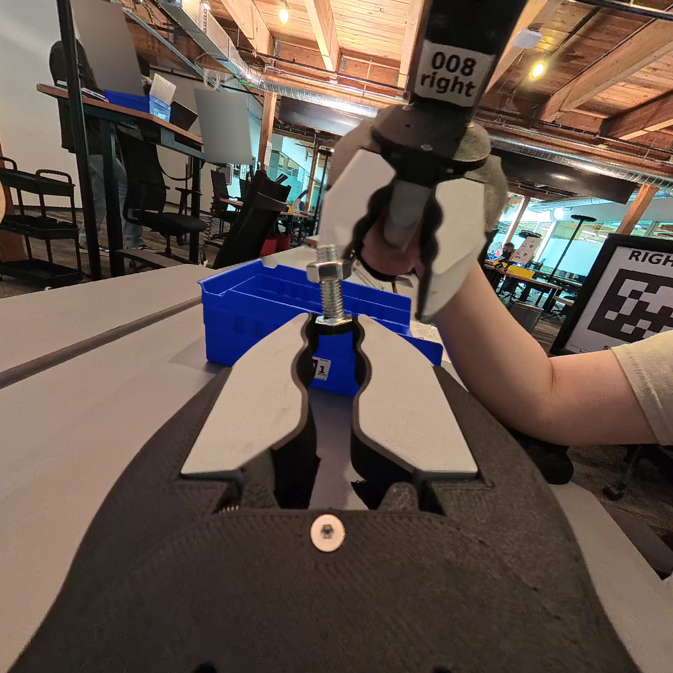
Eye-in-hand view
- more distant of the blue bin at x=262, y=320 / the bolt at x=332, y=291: blue bin
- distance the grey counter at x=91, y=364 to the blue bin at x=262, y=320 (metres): 0.18
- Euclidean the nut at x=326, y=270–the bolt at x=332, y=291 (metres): 0.01
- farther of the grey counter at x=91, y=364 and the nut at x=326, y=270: grey counter
